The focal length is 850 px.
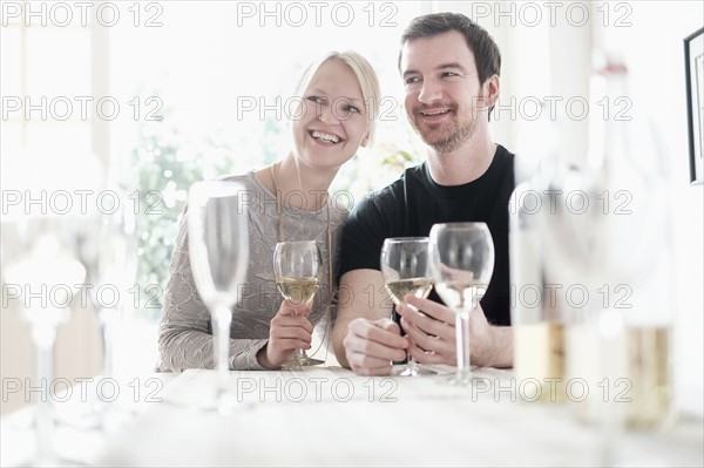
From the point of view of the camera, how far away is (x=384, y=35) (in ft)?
14.5

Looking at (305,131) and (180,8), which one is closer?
(305,131)

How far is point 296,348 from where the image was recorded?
1.60m

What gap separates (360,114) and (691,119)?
1.20 meters

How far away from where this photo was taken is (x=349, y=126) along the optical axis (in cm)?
230

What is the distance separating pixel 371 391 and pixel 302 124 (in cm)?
126

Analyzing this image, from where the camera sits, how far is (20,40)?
13.2 feet

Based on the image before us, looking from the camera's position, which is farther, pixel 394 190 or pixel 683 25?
pixel 683 25

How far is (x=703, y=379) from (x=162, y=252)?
267 cm

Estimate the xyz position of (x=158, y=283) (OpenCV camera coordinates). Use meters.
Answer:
(-0.98, 0.25, 4.31)

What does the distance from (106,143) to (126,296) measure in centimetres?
310

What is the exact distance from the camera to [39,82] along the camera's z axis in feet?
13.4

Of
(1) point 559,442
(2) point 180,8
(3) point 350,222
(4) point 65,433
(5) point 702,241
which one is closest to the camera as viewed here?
(1) point 559,442

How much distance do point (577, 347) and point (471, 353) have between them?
2.92 ft

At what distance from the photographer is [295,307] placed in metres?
1.53

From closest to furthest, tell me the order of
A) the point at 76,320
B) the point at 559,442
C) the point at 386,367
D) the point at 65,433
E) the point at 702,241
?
the point at 559,442 → the point at 65,433 → the point at 386,367 → the point at 702,241 → the point at 76,320

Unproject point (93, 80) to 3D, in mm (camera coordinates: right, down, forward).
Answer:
(-1200, -713, 3941)

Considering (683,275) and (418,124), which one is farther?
(683,275)

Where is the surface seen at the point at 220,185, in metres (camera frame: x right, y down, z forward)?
(-0.14, -0.05, 0.92)

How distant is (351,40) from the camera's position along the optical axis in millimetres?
4402

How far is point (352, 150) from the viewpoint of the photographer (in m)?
2.34

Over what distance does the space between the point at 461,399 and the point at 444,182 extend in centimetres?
137

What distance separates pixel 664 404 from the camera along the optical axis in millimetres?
674
